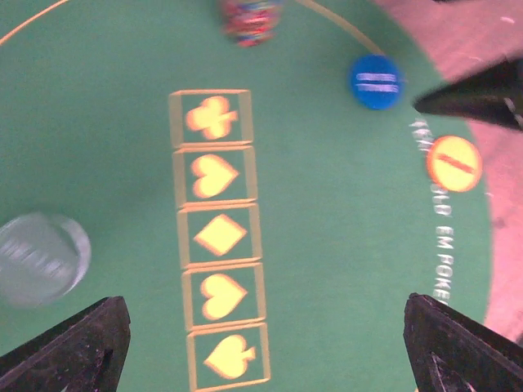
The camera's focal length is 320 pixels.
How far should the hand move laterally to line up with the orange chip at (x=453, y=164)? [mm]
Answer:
right by 167
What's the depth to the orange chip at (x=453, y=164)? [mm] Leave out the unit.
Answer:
282
